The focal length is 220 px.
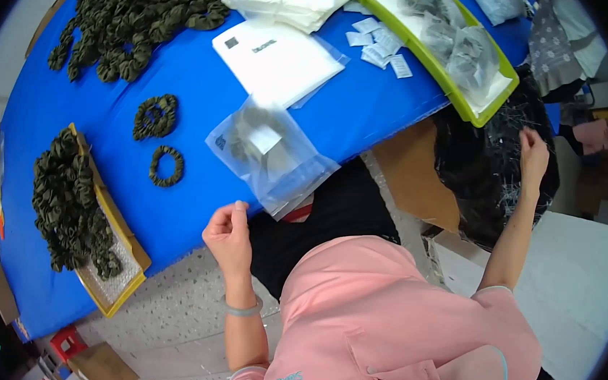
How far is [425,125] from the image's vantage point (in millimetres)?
557

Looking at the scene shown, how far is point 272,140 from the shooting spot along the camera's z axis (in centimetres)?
29.2

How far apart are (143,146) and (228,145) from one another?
7.32 inches

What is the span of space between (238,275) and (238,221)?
78mm

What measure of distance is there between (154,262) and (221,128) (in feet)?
0.925

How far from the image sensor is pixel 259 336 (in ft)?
1.052

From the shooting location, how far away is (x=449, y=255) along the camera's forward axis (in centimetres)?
85.3

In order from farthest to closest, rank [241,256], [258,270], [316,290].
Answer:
[258,270], [316,290], [241,256]

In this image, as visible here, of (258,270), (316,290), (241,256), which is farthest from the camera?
(258,270)

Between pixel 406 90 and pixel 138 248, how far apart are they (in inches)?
22.00

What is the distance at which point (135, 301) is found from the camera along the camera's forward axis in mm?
1127

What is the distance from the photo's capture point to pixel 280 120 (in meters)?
0.305

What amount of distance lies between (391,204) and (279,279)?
84.1cm

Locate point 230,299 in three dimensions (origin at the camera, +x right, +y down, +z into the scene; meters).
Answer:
(-0.111, 0.164, 0.292)

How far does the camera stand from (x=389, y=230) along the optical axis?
1.624ft

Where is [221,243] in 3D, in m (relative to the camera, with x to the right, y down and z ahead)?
(-0.113, 0.074, 0.284)

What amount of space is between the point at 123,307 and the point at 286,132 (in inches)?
75.86

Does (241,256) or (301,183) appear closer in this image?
(241,256)

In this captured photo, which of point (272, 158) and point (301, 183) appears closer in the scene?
point (272, 158)

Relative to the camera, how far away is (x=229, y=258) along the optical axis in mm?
284

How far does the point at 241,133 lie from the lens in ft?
0.959

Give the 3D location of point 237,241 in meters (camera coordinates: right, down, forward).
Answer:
(-0.089, 0.069, 0.282)
